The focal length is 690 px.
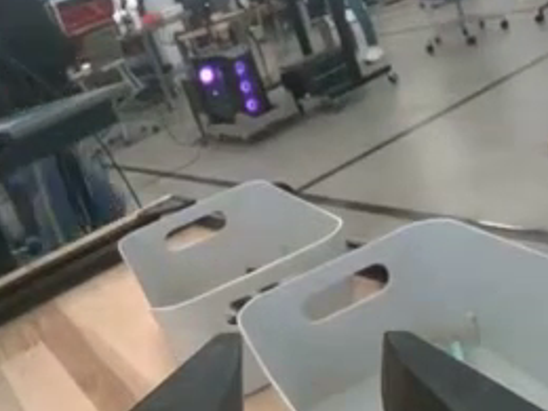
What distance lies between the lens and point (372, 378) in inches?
16.29

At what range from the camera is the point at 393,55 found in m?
5.61

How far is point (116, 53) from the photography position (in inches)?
198.09

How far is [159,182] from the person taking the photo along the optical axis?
15.534ft

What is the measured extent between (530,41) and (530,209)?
281.6 centimetres

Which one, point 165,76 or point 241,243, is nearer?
point 241,243

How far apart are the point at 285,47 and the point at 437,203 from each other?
2.67m

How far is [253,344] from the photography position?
373mm

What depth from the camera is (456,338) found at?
1.329 ft

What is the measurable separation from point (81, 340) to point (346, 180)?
3003 mm

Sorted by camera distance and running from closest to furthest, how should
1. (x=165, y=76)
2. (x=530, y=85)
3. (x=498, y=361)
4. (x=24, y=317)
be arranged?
(x=498, y=361) → (x=24, y=317) → (x=530, y=85) → (x=165, y=76)

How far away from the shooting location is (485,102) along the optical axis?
4006 mm

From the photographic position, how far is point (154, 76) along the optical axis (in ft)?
16.85

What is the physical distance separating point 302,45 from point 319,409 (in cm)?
495.8

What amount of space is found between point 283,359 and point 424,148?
3.34 m

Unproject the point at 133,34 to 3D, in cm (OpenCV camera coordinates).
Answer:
(-103.7, -125.0, 503.5)

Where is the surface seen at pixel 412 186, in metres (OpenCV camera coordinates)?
(0.627, -0.084, 3.167)

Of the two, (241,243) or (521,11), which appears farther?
(521,11)

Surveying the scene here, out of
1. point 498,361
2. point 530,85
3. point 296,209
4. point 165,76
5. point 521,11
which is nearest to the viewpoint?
point 498,361

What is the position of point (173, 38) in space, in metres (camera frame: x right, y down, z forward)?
(-0.750, -1.230, 5.098)

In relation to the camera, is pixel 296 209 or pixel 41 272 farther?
pixel 41 272

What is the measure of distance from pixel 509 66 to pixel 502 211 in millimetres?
2238

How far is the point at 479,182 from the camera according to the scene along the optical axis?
9.712 ft
